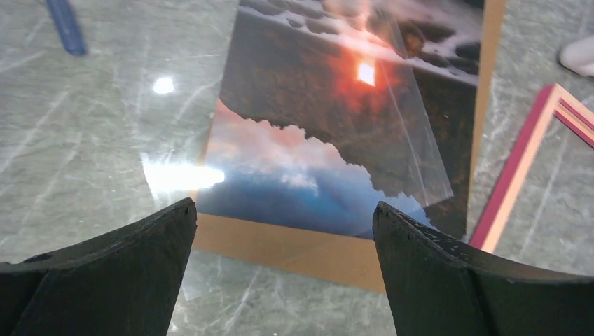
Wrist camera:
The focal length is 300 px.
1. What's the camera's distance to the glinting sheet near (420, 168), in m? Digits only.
0.341
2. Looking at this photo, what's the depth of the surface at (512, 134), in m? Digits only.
0.384
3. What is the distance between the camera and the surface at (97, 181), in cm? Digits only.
26.6
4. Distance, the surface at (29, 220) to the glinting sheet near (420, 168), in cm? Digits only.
37.9
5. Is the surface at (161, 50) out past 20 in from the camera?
Nope
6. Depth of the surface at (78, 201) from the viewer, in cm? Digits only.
26.1
